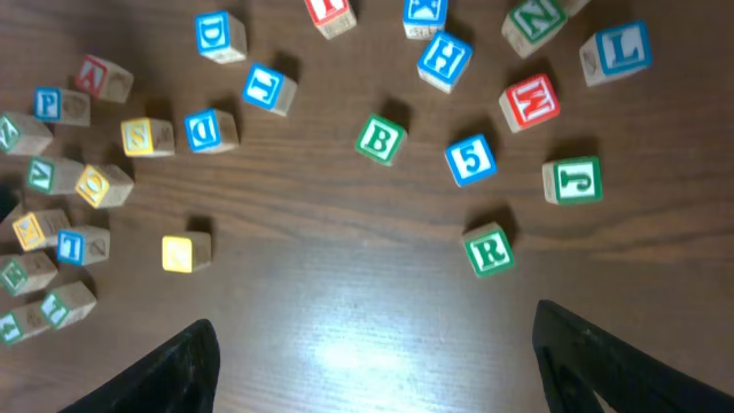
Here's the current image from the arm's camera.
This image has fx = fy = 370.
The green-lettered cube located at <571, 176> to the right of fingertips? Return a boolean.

true

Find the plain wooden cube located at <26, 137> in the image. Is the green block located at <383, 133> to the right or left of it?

right

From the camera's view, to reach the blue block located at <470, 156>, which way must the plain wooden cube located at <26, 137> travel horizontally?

right

